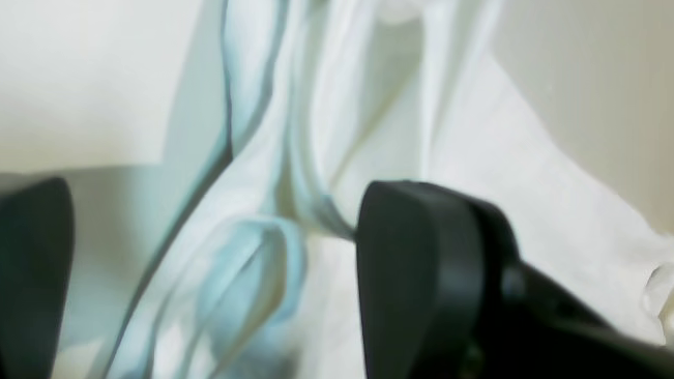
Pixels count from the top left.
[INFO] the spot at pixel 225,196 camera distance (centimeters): 16
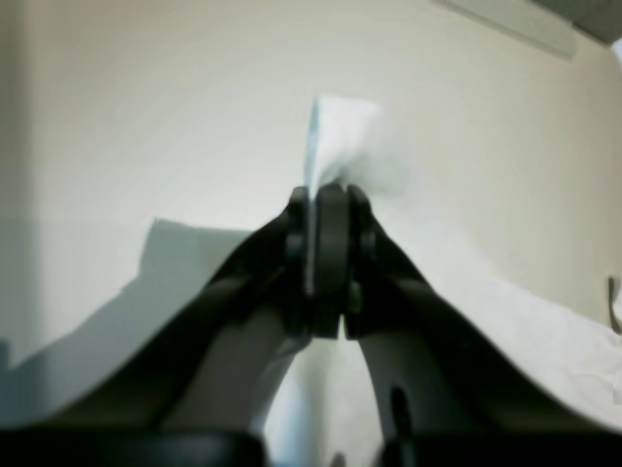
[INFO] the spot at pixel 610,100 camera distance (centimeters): 56
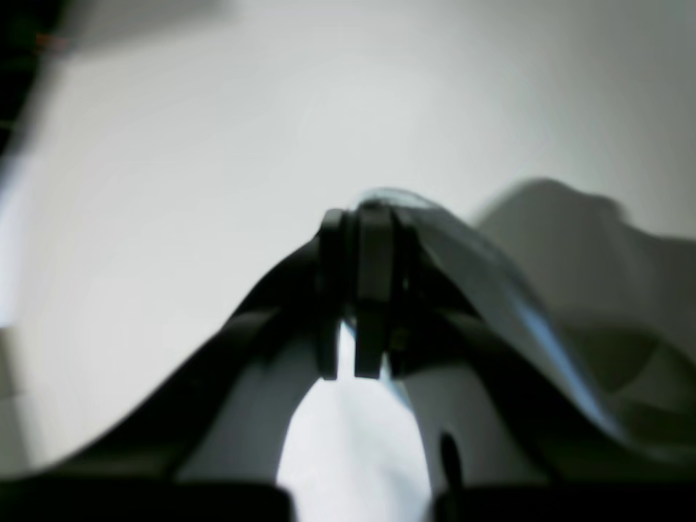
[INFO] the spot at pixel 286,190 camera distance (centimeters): 29
